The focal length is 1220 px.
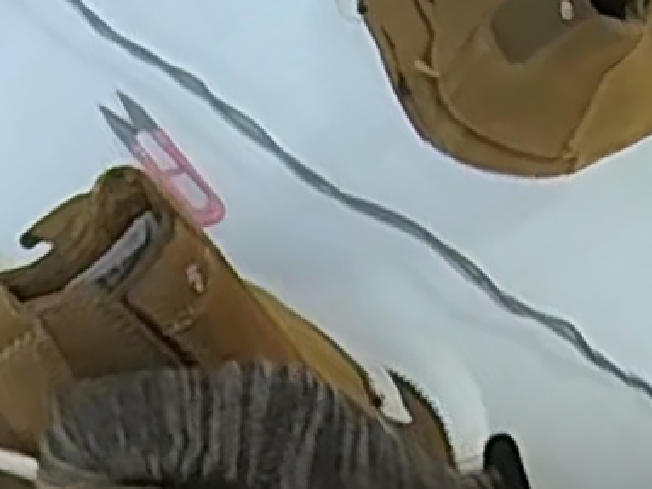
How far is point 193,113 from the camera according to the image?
0.730 meters

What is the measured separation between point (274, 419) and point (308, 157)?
1.450ft

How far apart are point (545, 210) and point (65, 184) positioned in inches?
11.20

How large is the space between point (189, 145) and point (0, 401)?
1.289 ft

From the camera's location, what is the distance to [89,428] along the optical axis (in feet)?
0.951

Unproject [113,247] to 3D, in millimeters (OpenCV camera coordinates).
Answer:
(-70, 1, 397)

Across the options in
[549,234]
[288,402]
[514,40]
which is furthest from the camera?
[549,234]

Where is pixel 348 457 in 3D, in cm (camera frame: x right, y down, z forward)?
(0.5, 5.0, 28.9)

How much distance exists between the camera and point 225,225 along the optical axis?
70.9cm

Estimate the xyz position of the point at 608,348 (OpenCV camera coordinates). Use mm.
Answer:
(159, 58, 695)

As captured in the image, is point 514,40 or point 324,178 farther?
point 324,178

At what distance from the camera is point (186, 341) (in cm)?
36.1

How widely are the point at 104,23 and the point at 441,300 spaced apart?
27.0 centimetres

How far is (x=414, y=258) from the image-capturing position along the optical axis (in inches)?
27.52

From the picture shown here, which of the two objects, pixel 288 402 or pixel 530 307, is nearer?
pixel 288 402

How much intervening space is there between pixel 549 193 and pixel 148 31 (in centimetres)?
26.4

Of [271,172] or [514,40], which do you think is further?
[271,172]

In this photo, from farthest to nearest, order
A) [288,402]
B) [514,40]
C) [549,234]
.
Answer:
1. [549,234]
2. [514,40]
3. [288,402]

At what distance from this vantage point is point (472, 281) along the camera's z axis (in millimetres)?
698

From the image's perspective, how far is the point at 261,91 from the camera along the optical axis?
2.408 ft

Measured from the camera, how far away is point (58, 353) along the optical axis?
0.348 meters

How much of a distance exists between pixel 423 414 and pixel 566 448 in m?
0.112

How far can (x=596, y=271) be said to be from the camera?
70.7cm
